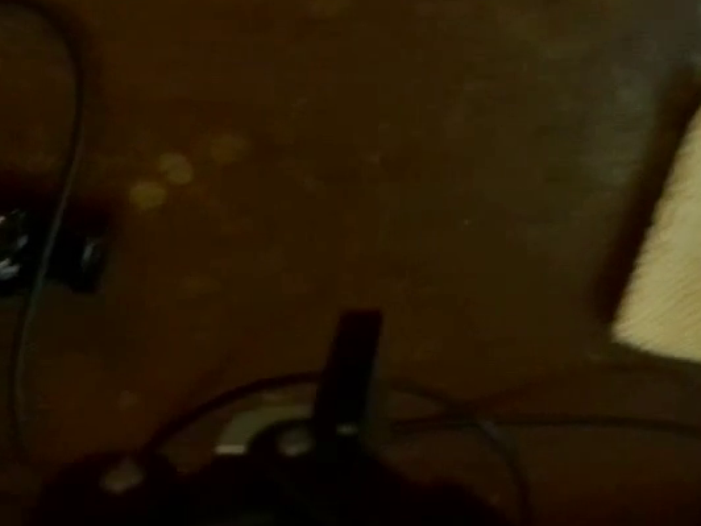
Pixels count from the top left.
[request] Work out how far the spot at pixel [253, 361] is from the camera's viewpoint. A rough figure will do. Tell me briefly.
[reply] Looks like 18 inches.
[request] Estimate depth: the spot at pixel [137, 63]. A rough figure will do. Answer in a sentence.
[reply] Its depth is about 16 inches.
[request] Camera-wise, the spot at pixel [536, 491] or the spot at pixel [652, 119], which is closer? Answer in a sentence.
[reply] I'd say the spot at pixel [652, 119].
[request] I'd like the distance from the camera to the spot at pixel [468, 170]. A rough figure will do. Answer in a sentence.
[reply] I'd estimate 17 inches.
